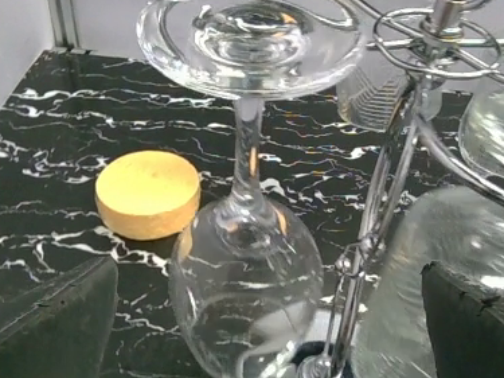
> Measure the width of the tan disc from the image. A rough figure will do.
4 inches
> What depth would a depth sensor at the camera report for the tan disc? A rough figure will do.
22 inches
